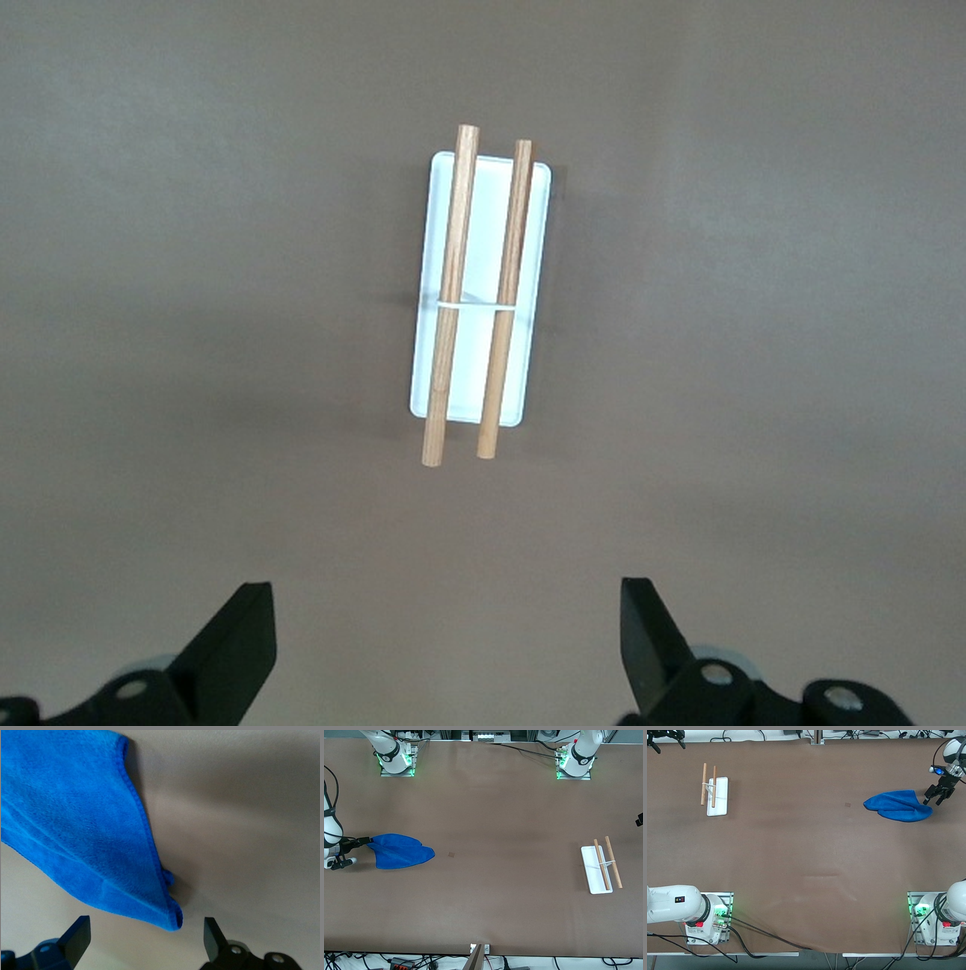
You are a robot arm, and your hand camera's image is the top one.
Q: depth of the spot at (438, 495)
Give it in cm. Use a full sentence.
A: Along the camera's viewing axis, the spot at (438, 495) is 57.3 cm out.
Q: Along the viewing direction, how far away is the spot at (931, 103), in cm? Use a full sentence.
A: From the viewpoint of this photo, the spot at (931, 103) is 51.0 cm away.
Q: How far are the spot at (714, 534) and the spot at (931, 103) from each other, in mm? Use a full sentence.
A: From the spot at (714, 534) to the spot at (931, 103) it is 435 mm.
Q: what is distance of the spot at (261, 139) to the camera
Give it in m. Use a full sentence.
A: The spot at (261, 139) is at a depth of 0.510 m.
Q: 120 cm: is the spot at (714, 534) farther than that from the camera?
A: no
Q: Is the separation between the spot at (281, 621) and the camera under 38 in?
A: yes
